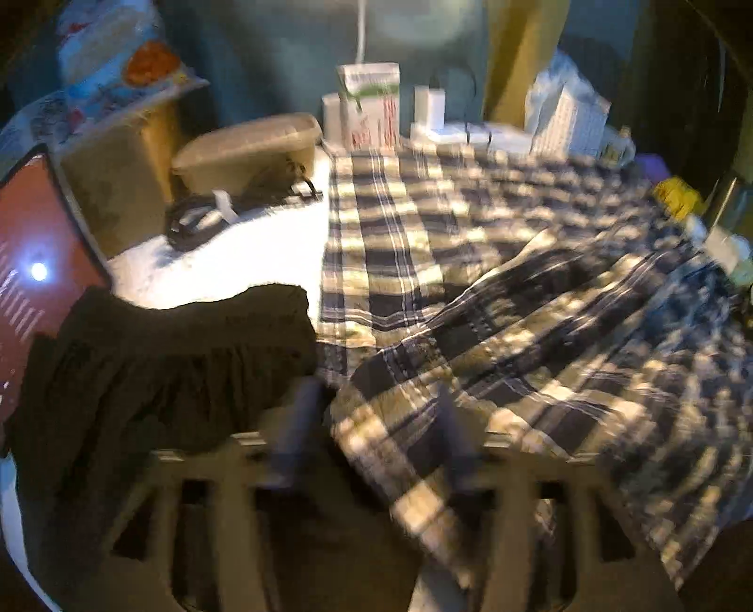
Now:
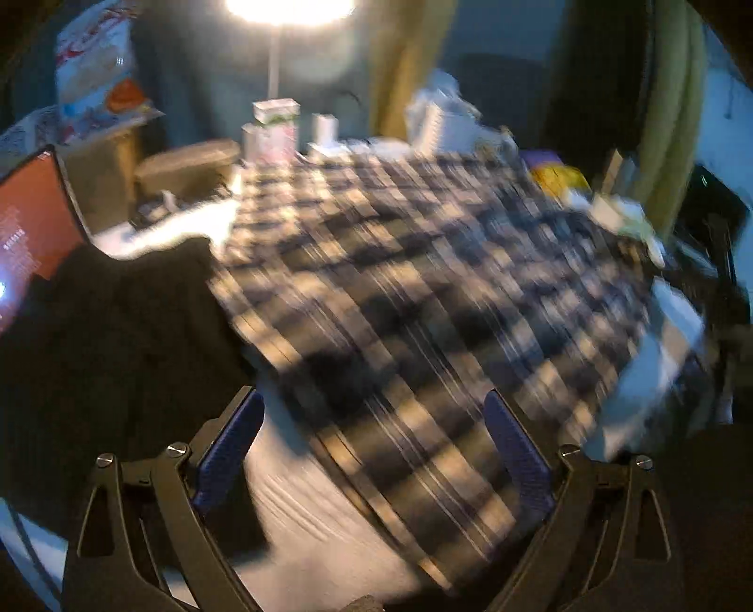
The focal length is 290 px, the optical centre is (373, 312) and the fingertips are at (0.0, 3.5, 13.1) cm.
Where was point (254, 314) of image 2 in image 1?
[424, 488]
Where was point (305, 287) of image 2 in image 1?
[495, 424]
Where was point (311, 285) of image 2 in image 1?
[503, 422]
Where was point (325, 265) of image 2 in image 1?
[510, 369]
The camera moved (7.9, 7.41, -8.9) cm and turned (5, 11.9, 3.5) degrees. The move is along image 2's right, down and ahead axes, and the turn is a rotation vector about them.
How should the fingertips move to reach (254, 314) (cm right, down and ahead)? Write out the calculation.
Match in image 1: (424, 488)
Lens distortion: too large to triangulate
Depth by eye ~ 17.7 cm
Right of the camera ~ -7.7 cm
Down from the camera ~ 0.1 cm
Offset = (right, down, depth) - fingertips = (-7.7, 0.1, 17.7) - (0.0, 3.5, 13.1) = (-7.7, -3.4, 4.6) cm
Would the fingertips close on that exact spot? no
